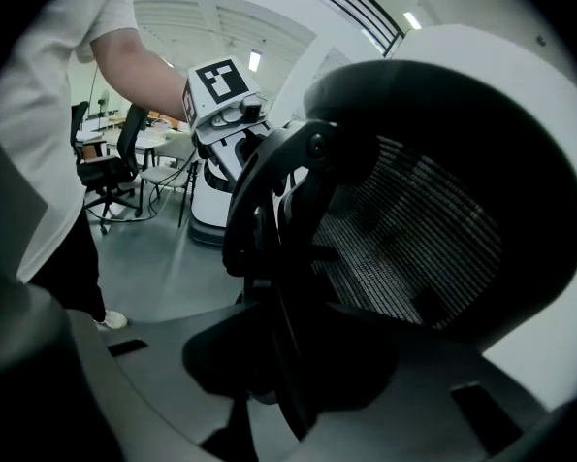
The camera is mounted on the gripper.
Determine whether the point at <191, 305> or the point at <300, 98> is closer to the camera.
The point at <191, 305>.
Going by depth from the camera, is the point at <160, 280> the nearer one relative to the point at <208, 238>? Yes or no?
Yes.
From the camera, how far is the point at <238, 173>?
17.4 cm.
In this picture, how far from the camera is the point at <187, 248>?
116.8 cm.
How far from the camera would you say the point at <202, 292> is?
96.6 cm.
Can you estimate how far the point at <187, 248> is from the point at <208, 238>?
20.9 cm.
